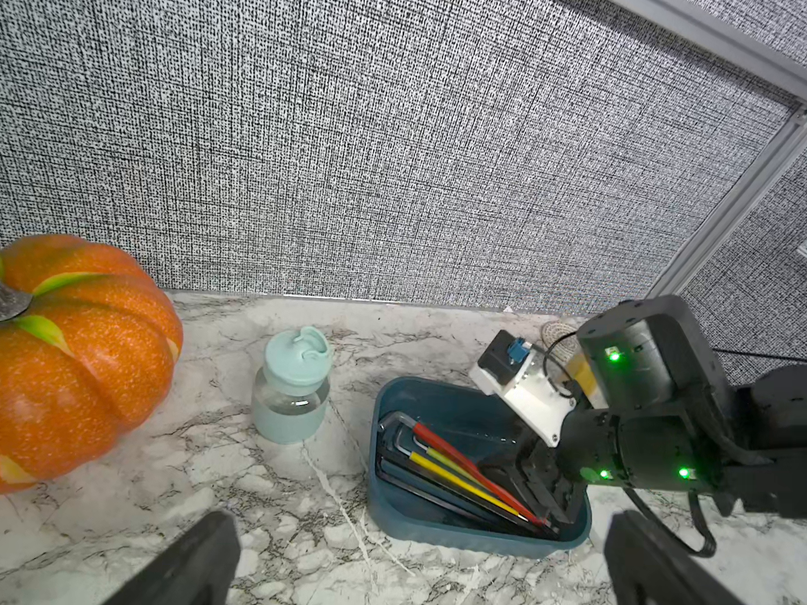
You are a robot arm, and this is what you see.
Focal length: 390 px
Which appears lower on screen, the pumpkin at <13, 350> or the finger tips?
the finger tips
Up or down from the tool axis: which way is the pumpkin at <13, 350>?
down
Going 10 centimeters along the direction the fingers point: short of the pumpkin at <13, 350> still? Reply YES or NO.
YES
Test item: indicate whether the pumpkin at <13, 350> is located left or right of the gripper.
left
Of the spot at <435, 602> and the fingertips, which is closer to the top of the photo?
the fingertips
